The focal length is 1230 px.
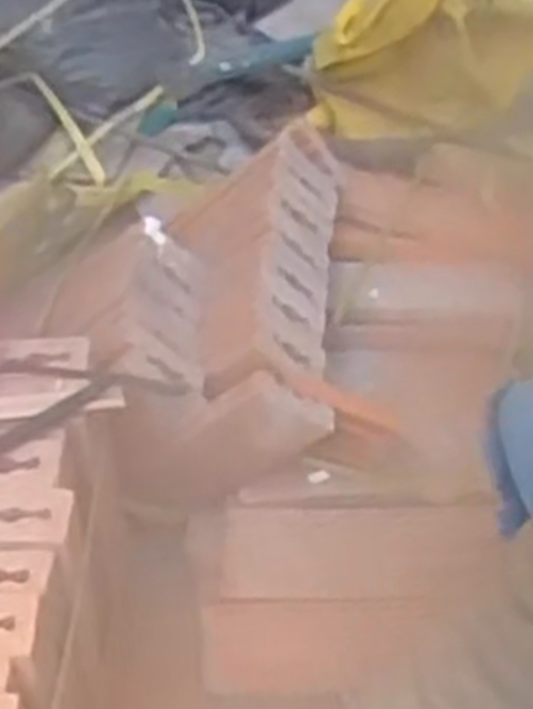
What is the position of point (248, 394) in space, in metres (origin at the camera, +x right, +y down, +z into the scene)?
(-0.011, 0.026, 0.792)

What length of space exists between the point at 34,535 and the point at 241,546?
7.96 inches

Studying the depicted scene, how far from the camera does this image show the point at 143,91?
4.173 ft

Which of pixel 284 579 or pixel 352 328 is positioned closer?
pixel 284 579

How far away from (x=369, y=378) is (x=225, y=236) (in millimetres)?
156

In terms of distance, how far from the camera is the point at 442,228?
41.16 inches

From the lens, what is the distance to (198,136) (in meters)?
1.363

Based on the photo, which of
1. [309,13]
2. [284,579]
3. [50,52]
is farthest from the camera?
[309,13]

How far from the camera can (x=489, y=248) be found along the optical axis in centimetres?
102.8

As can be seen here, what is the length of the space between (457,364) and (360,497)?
0.518ft

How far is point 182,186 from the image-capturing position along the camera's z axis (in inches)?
46.37

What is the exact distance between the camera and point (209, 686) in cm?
79.4

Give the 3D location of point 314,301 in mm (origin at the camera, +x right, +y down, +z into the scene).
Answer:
(36, -39, 908)

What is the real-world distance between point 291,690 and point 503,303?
14.57 inches

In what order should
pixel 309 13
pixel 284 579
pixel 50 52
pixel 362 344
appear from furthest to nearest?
1. pixel 309 13
2. pixel 50 52
3. pixel 362 344
4. pixel 284 579

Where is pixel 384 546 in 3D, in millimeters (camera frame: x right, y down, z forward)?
(80, 131, 827)

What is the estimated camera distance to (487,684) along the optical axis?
0.452 m

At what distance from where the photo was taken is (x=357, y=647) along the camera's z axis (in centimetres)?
80.3

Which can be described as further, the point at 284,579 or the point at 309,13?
the point at 309,13

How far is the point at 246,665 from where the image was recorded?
798mm

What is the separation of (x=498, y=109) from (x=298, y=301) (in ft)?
1.485

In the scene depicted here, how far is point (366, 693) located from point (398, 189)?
18.21 inches
